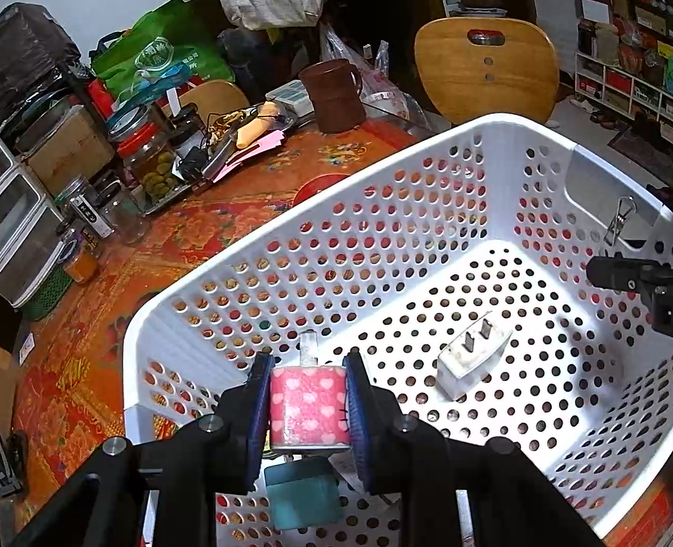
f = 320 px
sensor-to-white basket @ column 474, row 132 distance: 20.5 centimeters
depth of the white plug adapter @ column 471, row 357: 17.1 centimeters
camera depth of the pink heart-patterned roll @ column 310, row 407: 10.3 centimeters
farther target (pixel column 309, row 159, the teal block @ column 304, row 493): pixel column 309, row 159
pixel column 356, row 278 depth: 24.2 centimeters
